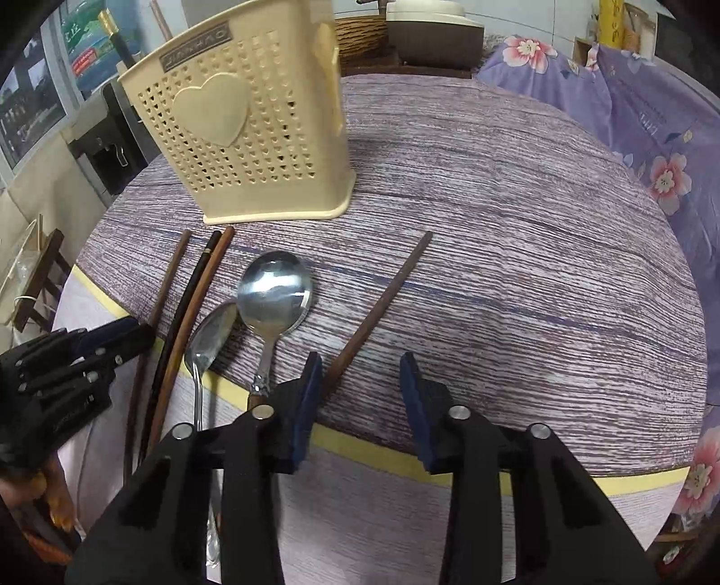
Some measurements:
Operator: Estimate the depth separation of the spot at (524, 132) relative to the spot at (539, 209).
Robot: Around 0.069 m.
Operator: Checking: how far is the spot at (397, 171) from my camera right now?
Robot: Around 0.214 m.
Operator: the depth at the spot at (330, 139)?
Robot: Around 0.149 m.
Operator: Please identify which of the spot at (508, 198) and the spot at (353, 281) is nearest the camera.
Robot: The spot at (353, 281).
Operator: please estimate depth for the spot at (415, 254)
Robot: Around 0.165 m.
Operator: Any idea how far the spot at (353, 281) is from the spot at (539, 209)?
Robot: Around 0.153 m.
